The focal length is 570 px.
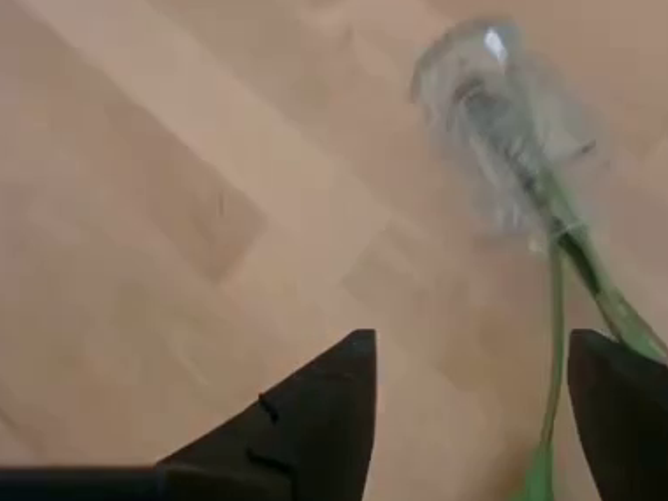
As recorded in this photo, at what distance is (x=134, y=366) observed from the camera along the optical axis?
0.332 metres

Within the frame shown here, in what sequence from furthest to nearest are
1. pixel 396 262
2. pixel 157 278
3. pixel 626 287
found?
pixel 157 278, pixel 396 262, pixel 626 287

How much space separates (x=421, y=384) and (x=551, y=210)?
0.109 m

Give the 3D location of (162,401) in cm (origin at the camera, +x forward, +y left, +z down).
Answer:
(32.6, 9.2, 8.3)

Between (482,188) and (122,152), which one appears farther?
(122,152)

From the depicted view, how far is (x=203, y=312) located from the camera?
322 mm

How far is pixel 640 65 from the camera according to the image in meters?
0.259

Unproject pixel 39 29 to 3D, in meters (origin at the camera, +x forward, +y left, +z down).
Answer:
(0.367, 0.174, -0.133)

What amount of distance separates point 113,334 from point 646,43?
323mm

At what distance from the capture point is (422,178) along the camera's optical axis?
28.9cm

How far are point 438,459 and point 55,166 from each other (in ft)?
0.902

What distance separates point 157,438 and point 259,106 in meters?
0.191

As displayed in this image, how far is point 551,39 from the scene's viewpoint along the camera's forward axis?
0.273 m

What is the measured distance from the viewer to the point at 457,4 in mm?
290

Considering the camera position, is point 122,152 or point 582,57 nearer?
point 582,57

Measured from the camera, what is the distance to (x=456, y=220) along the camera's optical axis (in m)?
0.282

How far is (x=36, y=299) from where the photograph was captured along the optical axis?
35.5 cm

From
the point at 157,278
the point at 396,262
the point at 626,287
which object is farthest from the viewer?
the point at 157,278

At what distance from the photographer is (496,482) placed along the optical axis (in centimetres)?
26.7

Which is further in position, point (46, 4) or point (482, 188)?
point (46, 4)

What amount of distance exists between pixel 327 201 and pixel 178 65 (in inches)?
4.73

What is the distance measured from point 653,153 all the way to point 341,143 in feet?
0.516

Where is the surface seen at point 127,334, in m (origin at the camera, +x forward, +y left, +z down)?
(0.335, 0.113, 0.047)
